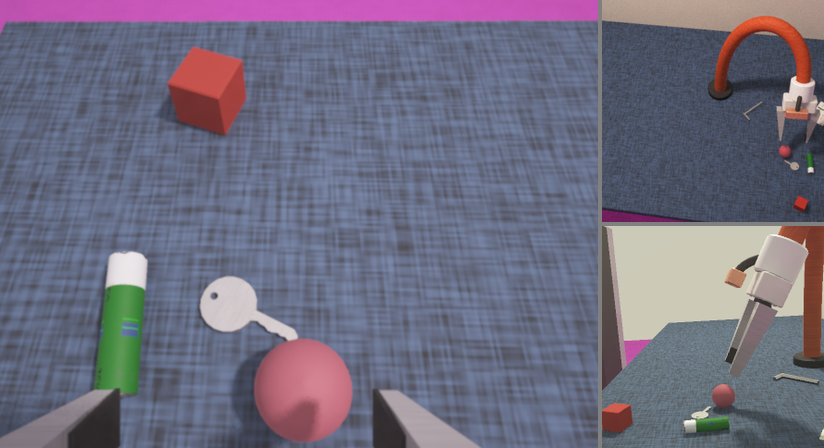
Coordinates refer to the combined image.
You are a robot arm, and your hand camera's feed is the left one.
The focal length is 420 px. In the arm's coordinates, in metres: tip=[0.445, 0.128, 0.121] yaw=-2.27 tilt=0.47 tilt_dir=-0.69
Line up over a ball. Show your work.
Ball: at (303, 390)
Where the gripper would land: (259, 427)
Offset right in the picture ≈ 0.018 m
Offset up in the picture ≈ 0.011 m
Picture right, in the arm's axes = (cos(yaw), sin(yaw)) = (cos(-2.27), sin(-2.27)) = (-0.644, -0.765)
Picture up, in the arm's axes = (-sin(yaw), cos(yaw)) = (0.765, -0.644)
Move = offset right × picture right + offset up × picture up = 0.018 × (-0.644, -0.765) + 0.011 × (0.765, -0.644) = (-0.003, -0.021) m
Target = tip + move = (0.445, 0.128) + (-0.003, -0.021) = (0.442, 0.107) m
Length of the move = √((-0.003)² + (-0.021)²) = 0.021 m
Lined up before the move (within 0.02 m)? 0.021 ≥ 0.02, so no
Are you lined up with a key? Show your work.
Key: at (237, 309)
Where the gripper would land: (259, 427)
Offset right in the picture ≈ -0.011 m
Offset up in the picture ≈ 0.052 m
Picture right, in the arm's axes = (cos(yaw), sin(yaw)) = (cos(-2.27), sin(-2.27)) = (-0.644, -0.765)
Picture up, in the arm's axes = (-sin(yaw), cos(yaw)) = (0.765, -0.644)
Move = offset right × picture right + offset up × picture up = -0.011 × (-0.644, -0.765) + 0.052 × (0.765, -0.644) = (0.047, -0.025) m
Target = tip + move = (0.445, 0.128) + (0.047, -0.025) = (0.492, 0.103) m
Length of the move = √(0.047² + (-0.025)²) = 0.053 m
Lined up (within 0.02 m)? 0.053 ≥ 0.02, so no
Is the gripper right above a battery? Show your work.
Battery: at (121, 325)
Where the gripper would land: (259, 427)
Offset right in the picture ≈ -0.061 m
Offset up in the picture ≈ 0.041 m
Picture right, in the arm's axes = (cos(yaw), sin(yaw)) = (cos(-2.27), sin(-2.27)) = (-0.644, -0.765)
Picture up, in the arm's axes = (-sin(yaw), cos(yaw)) = (0.765, -0.644)
Move = offset right × picture right + offset up × picture up = -0.061 × (-0.644, -0.765) + 0.041 × (0.765, -0.644) = (0.071, 0.020) m
Target = tip + move = (0.445, 0.128) + (0.071, 0.020) = (0.516, 0.148) m
Length of the move = √(0.071² + 0.020²) = 0.074 m
Lined up (within 0.02 m)? 0.074 ≥ 0.02, so no
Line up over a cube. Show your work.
Cube: at (208, 90)
Where the gripper would land: (259, 427)
Offset right in the picture ≈ -0.030 m
Offset up in the picture ≈ 0.167 m
Picture right, in the arm's axes = (cos(yaw), sin(yaw)) = (cos(-2.27), sin(-2.27)) = (-0.644, -0.765)
Picture up, in the arm's axes = (-sin(yaw), cos(yaw)) = (0.765, -0.644)
Move = offset right × picture right + offset up × picture up = -0.030 × (-0.644, -0.765) + 0.167 × (0.765, -0.644) = (0.147, -0.085) m
Target = tip + move = (0.445, 0.128) + (0.147, -0.085) = (0.592, 0.043) m
Length of the move = √(0.147² + (-0.085)²) = 0.170 m
Lined up before the move (within 0.02 m)? 0.170 ≥ 0.02, so no
